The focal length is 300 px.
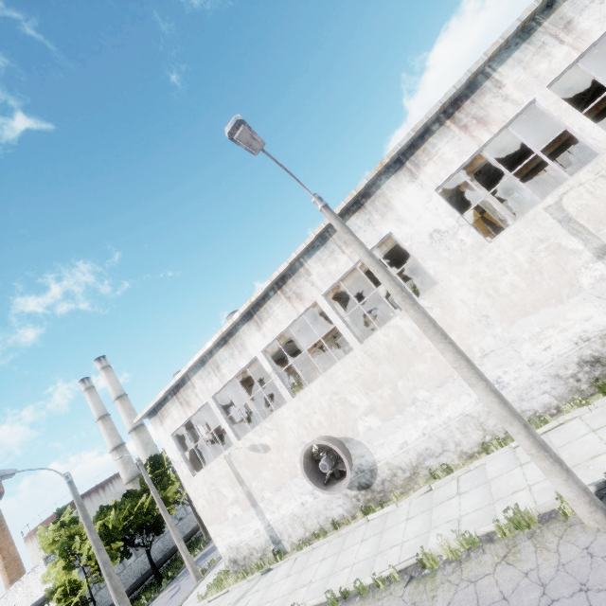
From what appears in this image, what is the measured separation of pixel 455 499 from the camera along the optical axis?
919 centimetres

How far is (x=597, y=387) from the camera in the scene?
8.80 meters

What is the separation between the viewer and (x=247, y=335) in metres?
14.6

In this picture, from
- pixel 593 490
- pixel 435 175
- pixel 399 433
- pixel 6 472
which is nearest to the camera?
pixel 593 490

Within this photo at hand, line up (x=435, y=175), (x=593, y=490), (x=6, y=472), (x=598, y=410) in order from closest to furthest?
1. (x=593, y=490)
2. (x=598, y=410)
3. (x=435, y=175)
4. (x=6, y=472)

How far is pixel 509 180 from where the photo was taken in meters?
22.4

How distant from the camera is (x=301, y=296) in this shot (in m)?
13.2

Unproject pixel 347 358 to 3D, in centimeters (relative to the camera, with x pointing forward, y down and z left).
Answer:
(1245, 228, -181)

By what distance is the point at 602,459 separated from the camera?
6.85 metres

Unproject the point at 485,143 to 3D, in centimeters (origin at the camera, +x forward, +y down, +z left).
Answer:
(1007, -530, -606)

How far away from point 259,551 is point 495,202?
1927 centimetres

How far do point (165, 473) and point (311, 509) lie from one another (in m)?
24.1

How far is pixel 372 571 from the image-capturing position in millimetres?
8859

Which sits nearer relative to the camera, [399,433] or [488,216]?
[399,433]

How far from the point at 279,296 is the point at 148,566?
118 feet

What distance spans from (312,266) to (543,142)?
2409 centimetres

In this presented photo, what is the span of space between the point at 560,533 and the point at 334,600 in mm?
6305

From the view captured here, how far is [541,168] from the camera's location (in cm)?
2394

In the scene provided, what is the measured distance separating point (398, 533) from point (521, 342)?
730cm

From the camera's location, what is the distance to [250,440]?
14789 mm

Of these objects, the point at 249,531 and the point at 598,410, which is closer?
the point at 598,410

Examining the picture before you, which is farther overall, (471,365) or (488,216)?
(488,216)

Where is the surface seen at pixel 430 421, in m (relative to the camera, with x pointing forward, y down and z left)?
(11.14, 4.37, -4.68)
